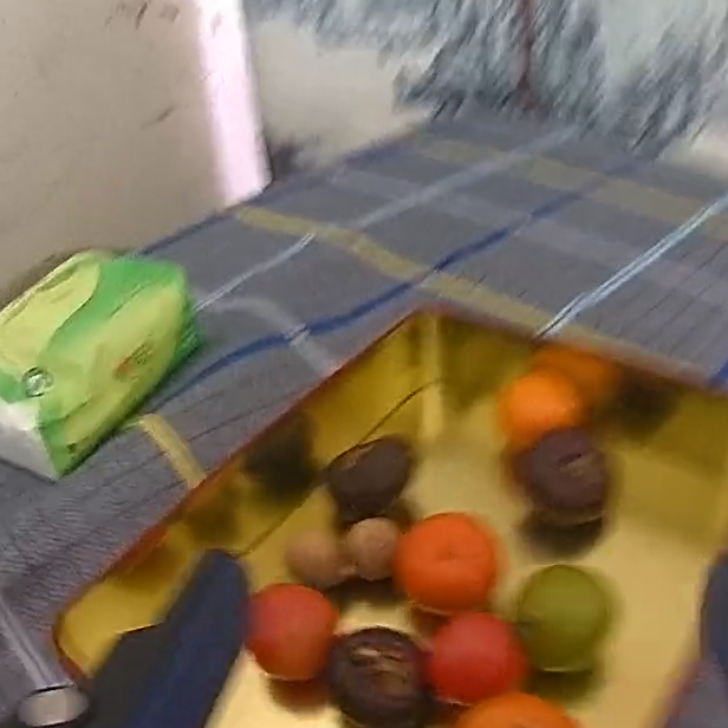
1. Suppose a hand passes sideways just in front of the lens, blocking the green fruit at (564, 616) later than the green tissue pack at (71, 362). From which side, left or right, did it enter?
left
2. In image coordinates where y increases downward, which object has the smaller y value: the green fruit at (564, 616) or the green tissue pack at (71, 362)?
the green tissue pack
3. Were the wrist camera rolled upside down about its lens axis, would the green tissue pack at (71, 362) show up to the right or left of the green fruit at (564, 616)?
right
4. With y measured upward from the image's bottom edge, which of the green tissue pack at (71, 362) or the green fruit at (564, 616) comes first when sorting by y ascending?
the green fruit
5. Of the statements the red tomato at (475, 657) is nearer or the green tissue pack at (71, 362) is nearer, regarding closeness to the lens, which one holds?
the red tomato is nearer
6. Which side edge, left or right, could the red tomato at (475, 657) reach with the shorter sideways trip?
right
